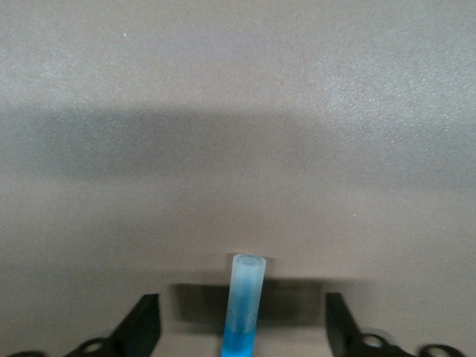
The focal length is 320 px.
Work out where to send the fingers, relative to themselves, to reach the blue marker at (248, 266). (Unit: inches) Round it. Travel 0 in right, 1 in up and 0 in back.
